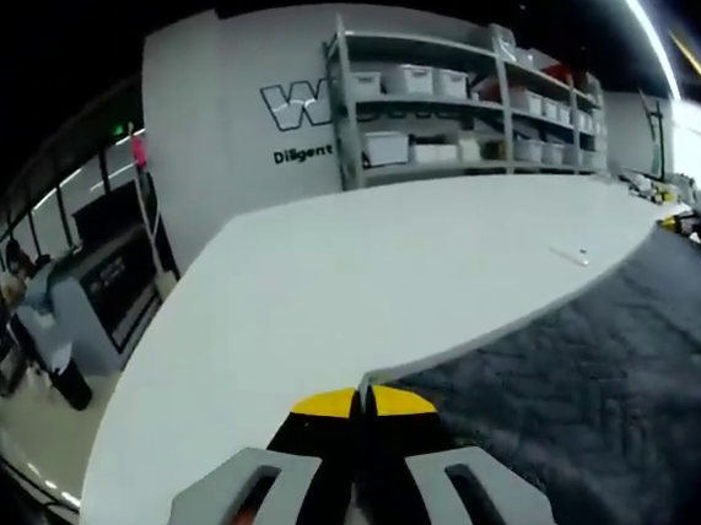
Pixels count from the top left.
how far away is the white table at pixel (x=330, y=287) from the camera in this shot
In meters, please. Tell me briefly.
Roughly 0.24 meters from the viewpoint.
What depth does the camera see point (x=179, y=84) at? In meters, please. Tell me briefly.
Point (x=179, y=84) sits about 1.46 meters away.
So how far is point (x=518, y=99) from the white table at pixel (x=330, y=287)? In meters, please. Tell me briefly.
They're about 3.10 meters apart.
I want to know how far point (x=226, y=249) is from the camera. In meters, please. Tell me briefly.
Around 0.40 meters.
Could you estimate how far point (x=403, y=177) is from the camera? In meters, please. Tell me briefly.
Point (x=403, y=177) sits about 2.39 meters away.
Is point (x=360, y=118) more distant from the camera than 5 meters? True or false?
false
